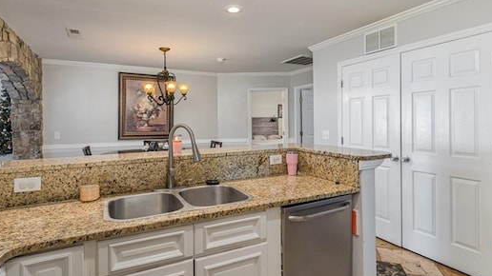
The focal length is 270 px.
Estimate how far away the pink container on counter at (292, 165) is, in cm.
222.9
